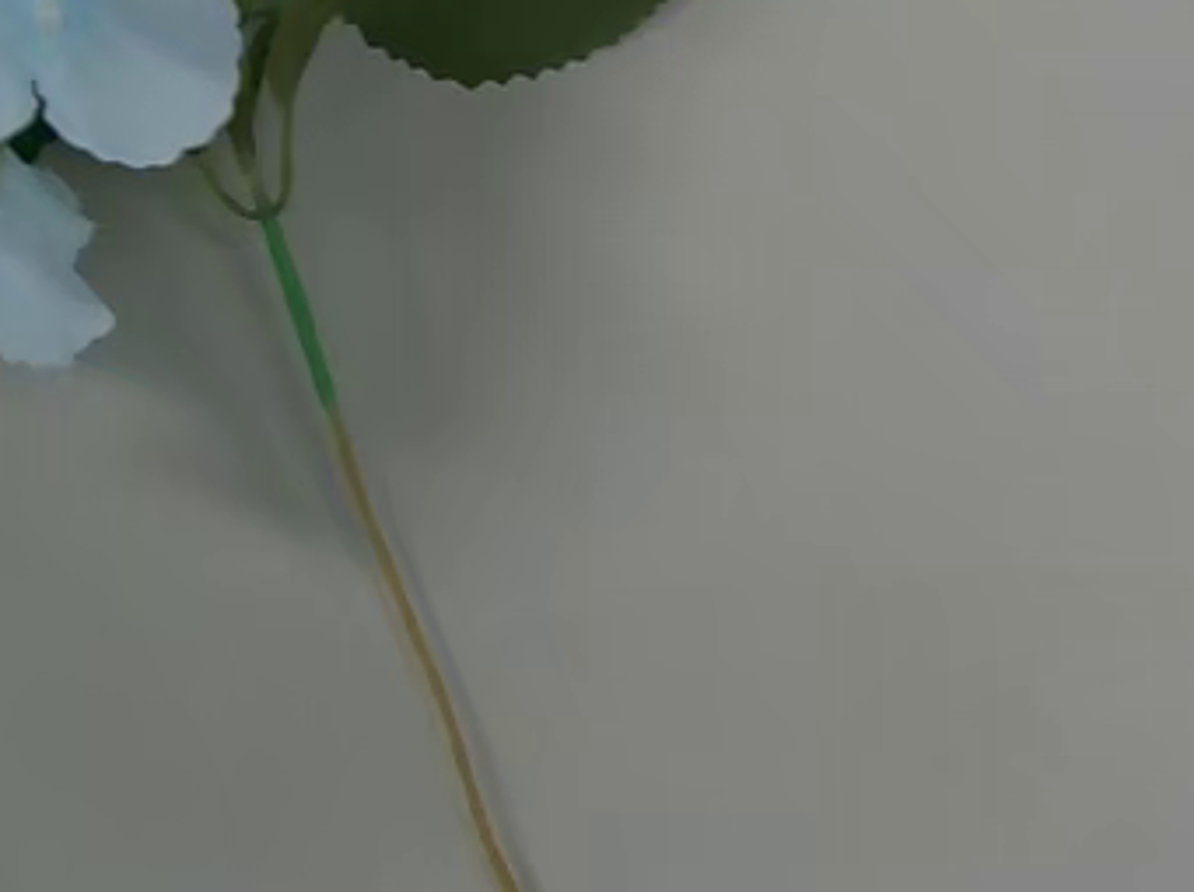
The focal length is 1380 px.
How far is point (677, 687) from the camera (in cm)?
30.4
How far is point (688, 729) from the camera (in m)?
0.304
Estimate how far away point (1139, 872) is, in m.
0.288
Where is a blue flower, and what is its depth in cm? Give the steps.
Pixel: (8, 264)
Edges: (15, 162), (15, 362)
Apparent size = 362 − 162 = 200 px
Actual size ≈ 3.6 cm
Depth = focal length × actual size ÷ apparent size = 1380 × 3.6 ÷ 200 = 24.8 cm
